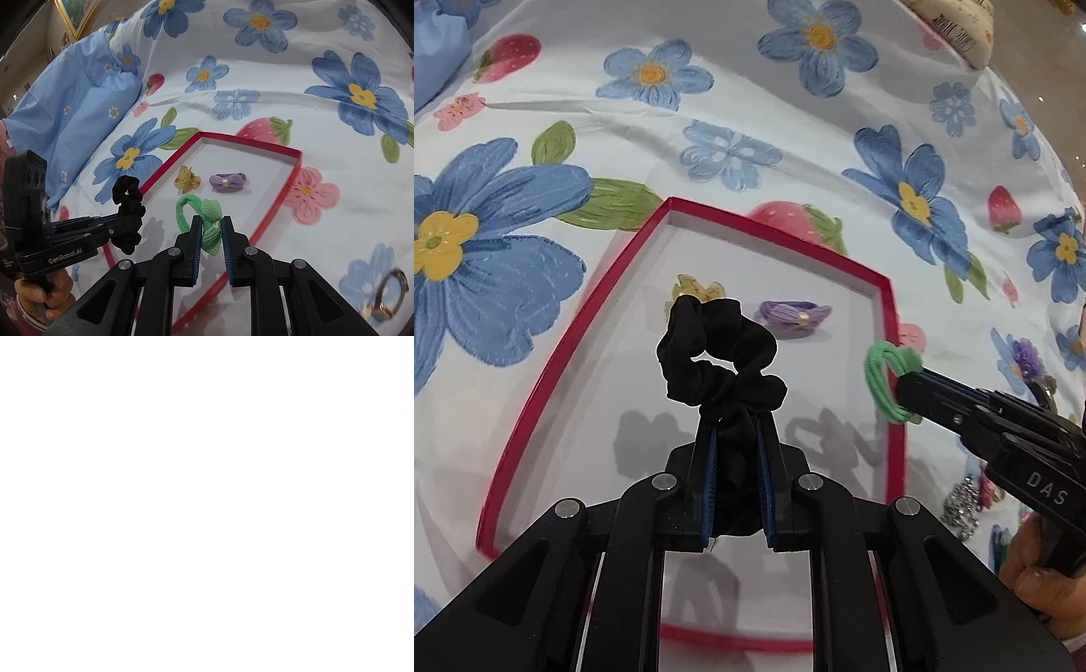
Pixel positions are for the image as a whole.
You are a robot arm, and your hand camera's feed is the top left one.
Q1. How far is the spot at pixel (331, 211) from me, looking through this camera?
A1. 14.4 cm

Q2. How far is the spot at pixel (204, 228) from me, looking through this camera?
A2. 11.1 cm

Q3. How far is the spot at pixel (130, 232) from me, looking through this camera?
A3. 15.5 cm

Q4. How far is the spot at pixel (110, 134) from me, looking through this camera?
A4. 53.7 cm

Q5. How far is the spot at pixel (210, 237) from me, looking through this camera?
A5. 10.8 cm

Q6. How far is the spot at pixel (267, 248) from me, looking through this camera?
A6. 15.2 cm

